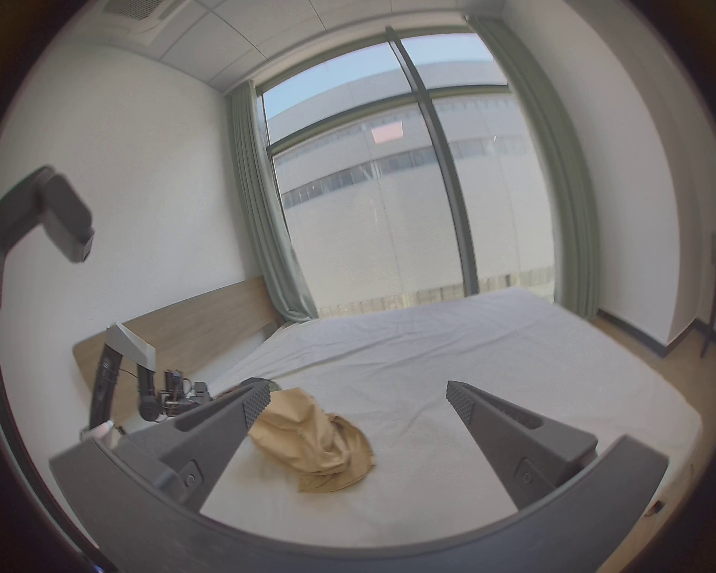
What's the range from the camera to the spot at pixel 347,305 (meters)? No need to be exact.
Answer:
1.7 m
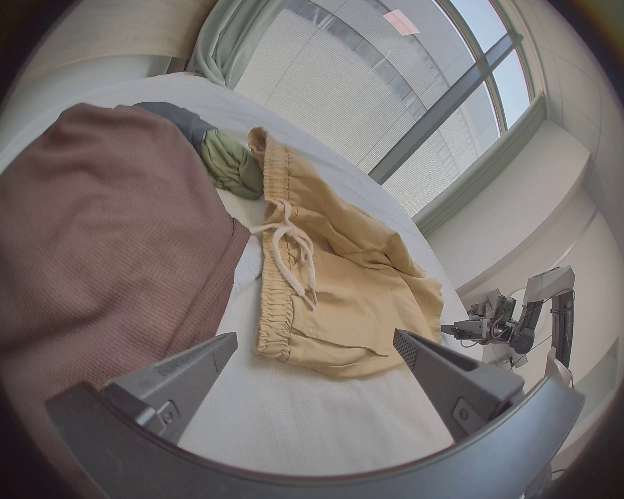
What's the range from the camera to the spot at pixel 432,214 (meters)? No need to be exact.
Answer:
1.6 m
